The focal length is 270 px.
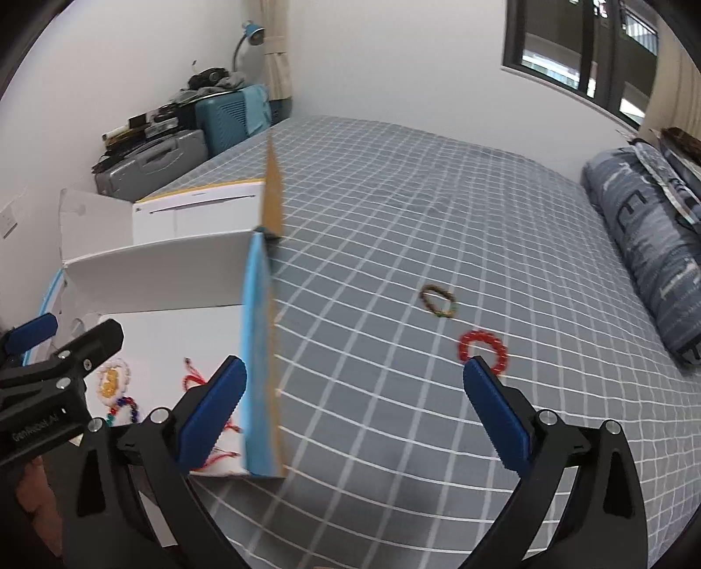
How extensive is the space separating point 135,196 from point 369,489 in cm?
98.6

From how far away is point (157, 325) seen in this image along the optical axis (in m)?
0.300

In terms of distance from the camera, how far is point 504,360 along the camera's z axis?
0.995 feet

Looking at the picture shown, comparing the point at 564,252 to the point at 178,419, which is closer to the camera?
the point at 178,419

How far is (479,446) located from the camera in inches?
8.96

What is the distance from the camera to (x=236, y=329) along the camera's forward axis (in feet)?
1.028

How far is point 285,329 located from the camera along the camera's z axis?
327 millimetres

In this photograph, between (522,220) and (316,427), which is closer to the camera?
(316,427)

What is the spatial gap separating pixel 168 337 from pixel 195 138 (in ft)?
2.857

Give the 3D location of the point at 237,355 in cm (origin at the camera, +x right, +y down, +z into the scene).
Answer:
(-14.2, 8.3, 28.9)

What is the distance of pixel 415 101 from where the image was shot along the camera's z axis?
3.049ft

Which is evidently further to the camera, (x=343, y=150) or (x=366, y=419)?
(x=343, y=150)

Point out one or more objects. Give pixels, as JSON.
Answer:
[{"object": "red bead bracelet", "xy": [483, 346]}, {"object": "rolled blue patterned quilt", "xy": [649, 245]}, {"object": "dark bead bracelet", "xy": [438, 300]}]

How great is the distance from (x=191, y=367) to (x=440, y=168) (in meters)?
0.868

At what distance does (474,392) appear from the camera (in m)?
0.095

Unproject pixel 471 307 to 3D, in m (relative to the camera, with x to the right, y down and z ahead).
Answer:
(0.170, 0.034, 0.380)

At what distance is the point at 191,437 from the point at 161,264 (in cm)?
28.4

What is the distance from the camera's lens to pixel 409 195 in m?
0.655
